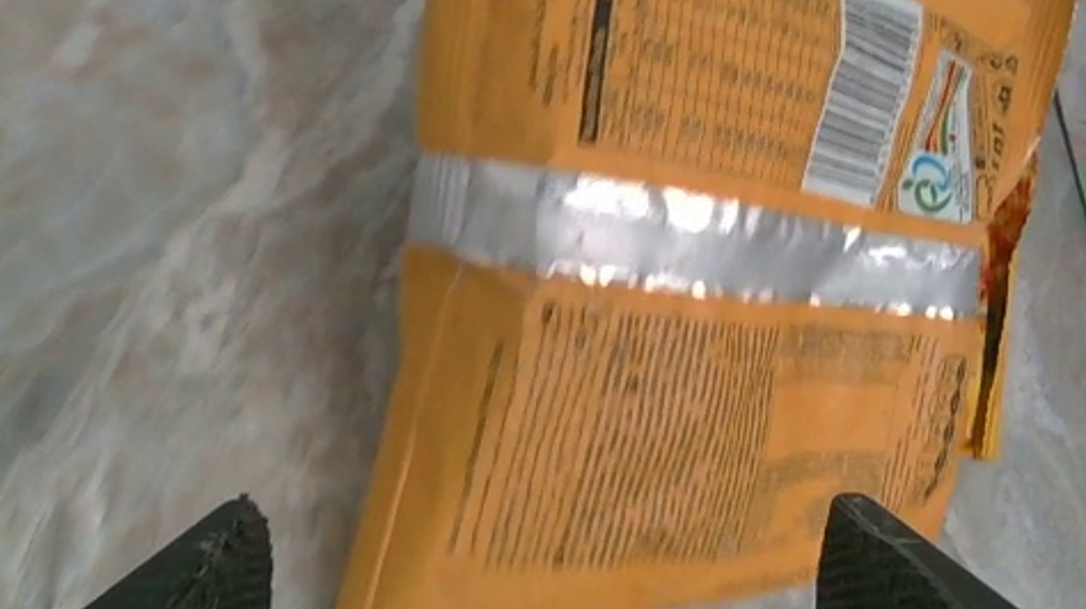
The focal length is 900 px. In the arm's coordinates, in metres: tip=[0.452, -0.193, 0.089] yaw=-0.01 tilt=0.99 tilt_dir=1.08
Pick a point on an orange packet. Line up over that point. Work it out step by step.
Orange packet: pixel (697, 280)
Going straight down, the gripper lands at: (282, 557)
Offset right in the image ≈ 0.053 m
Offset up in the image ≈ 0.047 m
Image right, in the arm's axes = (cos(yaw), sin(yaw)) = (cos(-0.01), sin(-0.01)) = (1.000, -0.010)
Image up, in the arm's axes = (-sin(yaw), cos(yaw)) = (0.010, 1.000)
Move = offset right * image right + offset up * image up = 0.053 * (1.000, -0.010) + 0.047 * (0.010, 1.000) = (0.053, 0.046) m
Target = tip + move = (0.452, -0.193) + (0.053, 0.046) = (0.505, -0.147) m
Length of the move = sqrt(0.053^2 + 0.046^2) = 0.070 m
Lined up before the move (within 0.02 m)? 0.070 >= 0.02, so no
